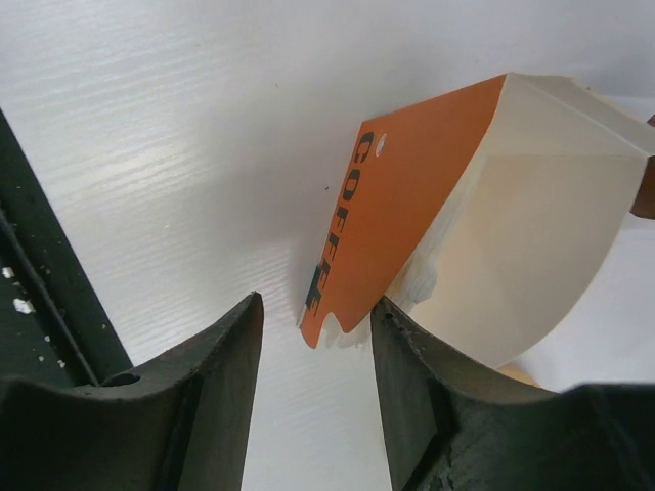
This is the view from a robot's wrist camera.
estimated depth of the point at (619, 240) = 289 millimetres.
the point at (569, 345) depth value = 300 millimetres.
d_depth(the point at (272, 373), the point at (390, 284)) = 97 millimetres.
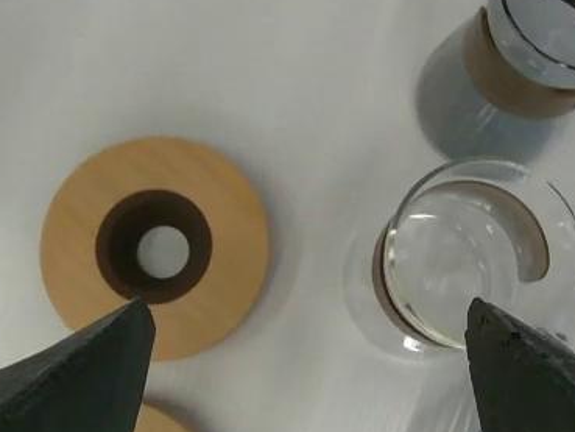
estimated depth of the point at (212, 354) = 339 millimetres.
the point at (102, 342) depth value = 115 millimetres.
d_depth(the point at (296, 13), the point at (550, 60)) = 136 millimetres.
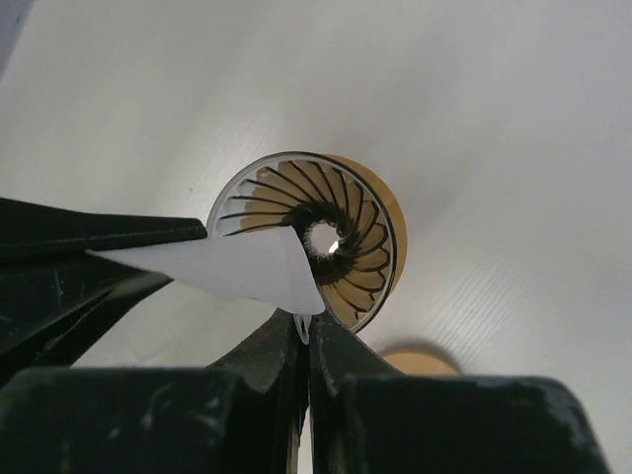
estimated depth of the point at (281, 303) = 117 millimetres.
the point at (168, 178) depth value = 446 millimetres.
